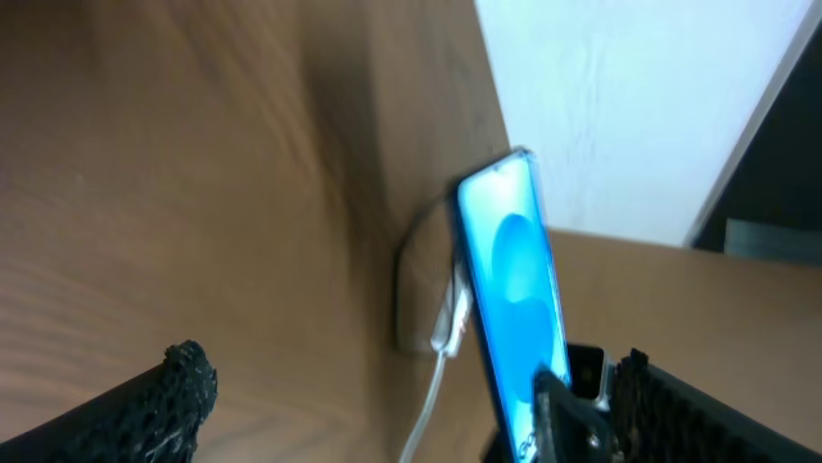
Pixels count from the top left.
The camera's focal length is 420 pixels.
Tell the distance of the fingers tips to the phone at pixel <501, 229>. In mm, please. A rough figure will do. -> Approx. 123 millimeters.
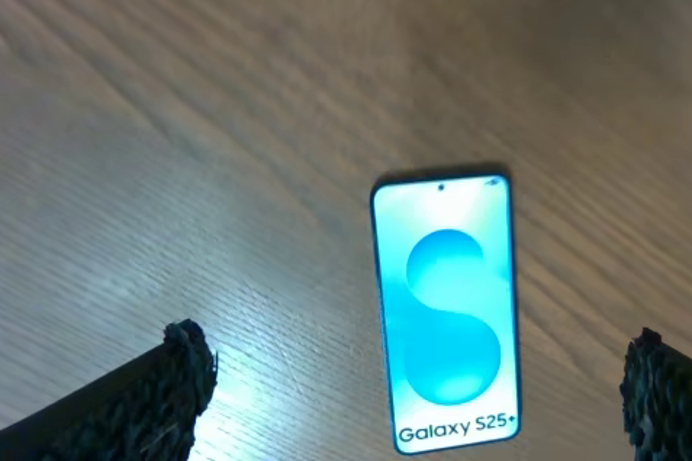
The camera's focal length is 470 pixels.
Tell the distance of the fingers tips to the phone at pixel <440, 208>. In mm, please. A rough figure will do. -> Approx. 157 millimeters.
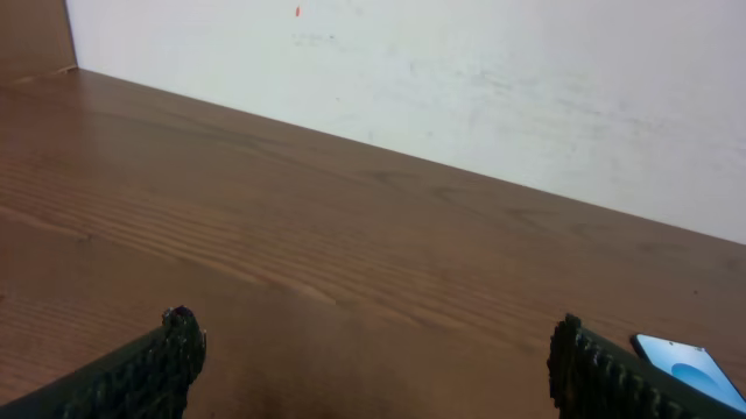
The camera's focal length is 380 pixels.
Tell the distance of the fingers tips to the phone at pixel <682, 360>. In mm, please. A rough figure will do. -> Approx. 395 millimeters.
